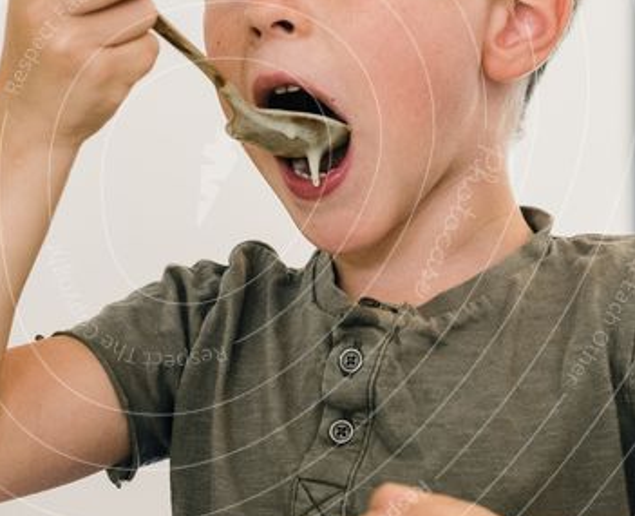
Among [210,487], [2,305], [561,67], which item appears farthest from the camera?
[561,67]

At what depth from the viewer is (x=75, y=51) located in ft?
1.88

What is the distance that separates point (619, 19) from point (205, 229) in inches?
13.8

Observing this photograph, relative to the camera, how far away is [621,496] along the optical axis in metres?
0.68

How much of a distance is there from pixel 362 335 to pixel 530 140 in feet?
1.99

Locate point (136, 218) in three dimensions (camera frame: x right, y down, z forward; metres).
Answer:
(-0.14, -0.03, 1.31)

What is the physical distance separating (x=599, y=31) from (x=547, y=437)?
661mm

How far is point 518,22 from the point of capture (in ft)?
2.44

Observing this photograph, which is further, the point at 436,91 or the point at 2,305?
the point at 436,91

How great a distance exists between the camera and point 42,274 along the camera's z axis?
1319 mm

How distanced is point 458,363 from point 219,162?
0.60m

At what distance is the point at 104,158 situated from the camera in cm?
128

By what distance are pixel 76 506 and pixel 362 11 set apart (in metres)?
0.94

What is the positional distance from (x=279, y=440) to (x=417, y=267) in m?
0.09

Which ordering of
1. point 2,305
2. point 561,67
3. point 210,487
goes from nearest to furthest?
1. point 2,305
2. point 210,487
3. point 561,67

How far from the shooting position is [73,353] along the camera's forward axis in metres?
0.71

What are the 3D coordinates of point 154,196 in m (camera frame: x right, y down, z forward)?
(-0.12, -0.05, 1.28)

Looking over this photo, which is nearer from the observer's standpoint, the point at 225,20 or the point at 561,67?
the point at 225,20

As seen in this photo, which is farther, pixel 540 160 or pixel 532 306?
pixel 540 160

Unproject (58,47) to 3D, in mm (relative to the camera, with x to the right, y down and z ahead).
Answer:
(-89, -72, 571)

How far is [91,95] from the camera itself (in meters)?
0.59

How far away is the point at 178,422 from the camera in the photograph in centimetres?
73

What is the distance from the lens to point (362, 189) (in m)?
0.69
